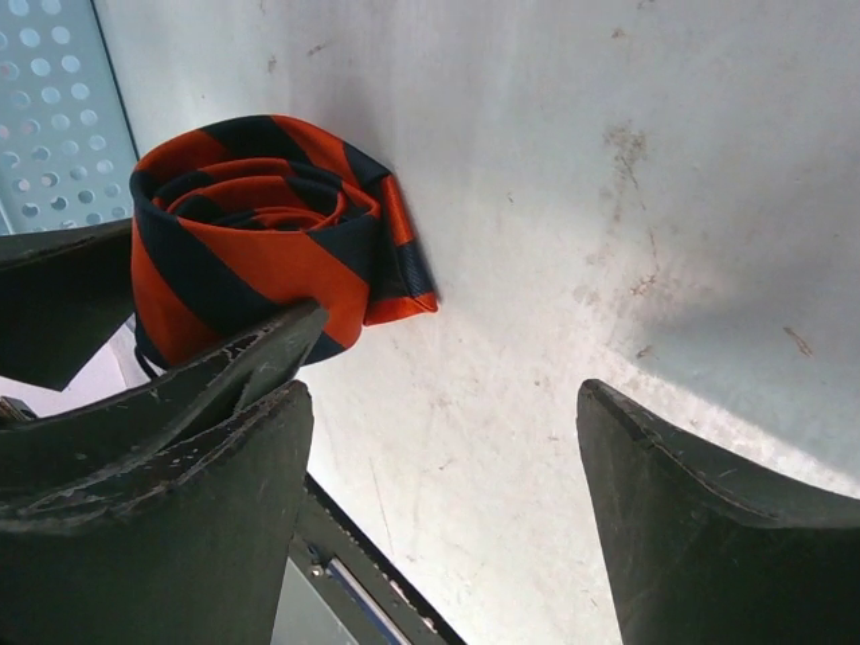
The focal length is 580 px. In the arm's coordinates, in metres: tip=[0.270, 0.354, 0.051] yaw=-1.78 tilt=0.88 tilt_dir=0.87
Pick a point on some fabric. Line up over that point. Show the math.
Fabric: pixel (298, 195)
Going straight down, the gripper lands at: (544, 334)
Gap right in the picture: about -0.082 m
Gap up in the picture: about 0.033 m
Picture right, in the arm's axes = (cos(yaw), sin(yaw)) = (cos(-1.78), sin(-1.78)) = (-0.208, -0.978)
Picture up, in the arm's axes = (-sin(yaw), cos(yaw)) = (0.978, -0.208)
Move = gap right * picture right + gap up * picture up = -0.082 * (-0.208, -0.978) + 0.033 * (0.978, -0.208) = (0.049, 0.073) m
New position = tip + move = (0.270, 0.354) + (0.049, 0.073) = (0.319, 0.427) m
Length of the move = sqrt(0.049^2 + 0.073^2) = 0.088 m
Lined up before the move (within 0.02 m)? 0.088 >= 0.02, so no
